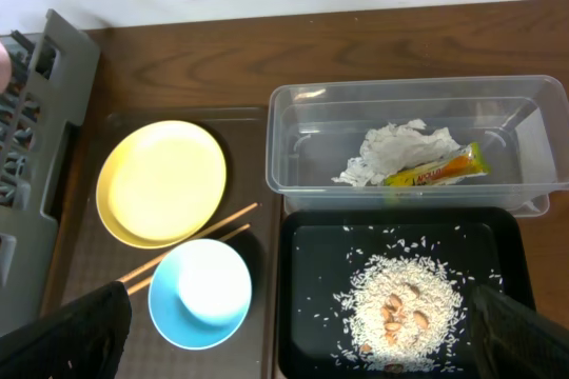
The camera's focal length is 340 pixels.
Q1. Determine the physical width of the round yellow plate.
A1. 18.7 cm.

